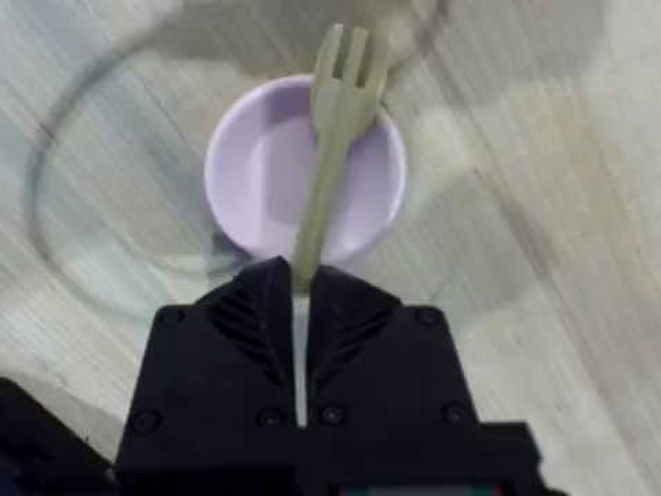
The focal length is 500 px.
Find the distance between the pale wooden fork seen at 332,124 and the camera. The pale wooden fork seen at 332,124 sits 18.9 cm from the camera.
Find the distance between the pink plate seen at 259,179 and the camera. The pink plate seen at 259,179 sits 19.7 cm from the camera.
Find the distance between the surface at 646,452 and the camera. The surface at 646,452 sits 29.9 cm from the camera.
Find the distance between the surface at 529,320 and the camera. The surface at 529,320 sits 25.0 cm from the camera.
